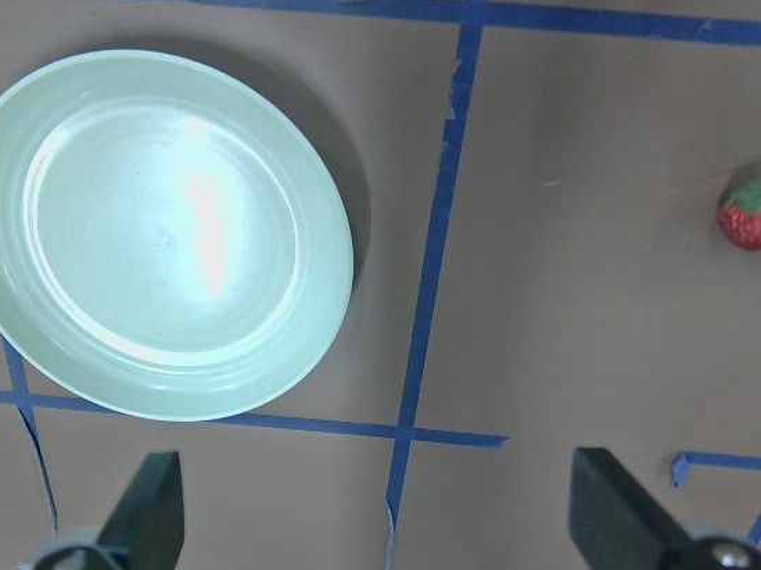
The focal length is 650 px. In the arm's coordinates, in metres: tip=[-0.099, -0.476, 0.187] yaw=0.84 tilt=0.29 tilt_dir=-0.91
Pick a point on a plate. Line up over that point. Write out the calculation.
Plate: at (153, 223)
Spot straight below the gripper: (377, 207)
Gap right in the image ≈ -0.113 m
Gap up in the image ≈ -0.006 m
Image right, in the arm's axes = (cos(yaw), sin(yaw)) = (cos(0.84), sin(0.84)) = (0.667, 0.745)
Image up, in the arm's axes = (-sin(yaw), cos(yaw)) = (-0.745, 0.667)
Move = gap right × image right + gap up × image up = -0.113 × (0.667, 0.745) + (-0.006) × (-0.745, 0.667) = (-0.071, -0.088) m
Target = tip + move = (-0.099, -0.476) + (-0.071, -0.088) = (-0.170, -0.564) m
Distance to move = √((-0.071)² + (-0.088)²) = 0.113 m
Lined up already (within 0.02 m)? 0.113 ≥ 0.02, so no
